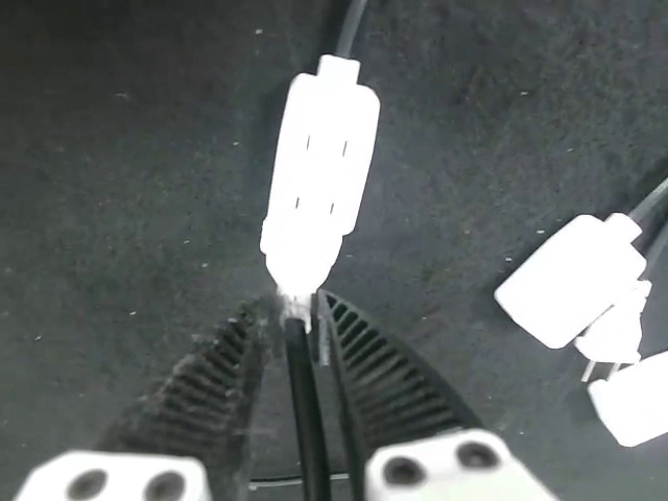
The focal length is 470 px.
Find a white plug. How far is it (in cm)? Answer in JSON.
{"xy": [330, 117], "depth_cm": 14.8}
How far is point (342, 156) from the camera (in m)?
0.150
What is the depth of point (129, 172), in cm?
17.1
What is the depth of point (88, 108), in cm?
16.0
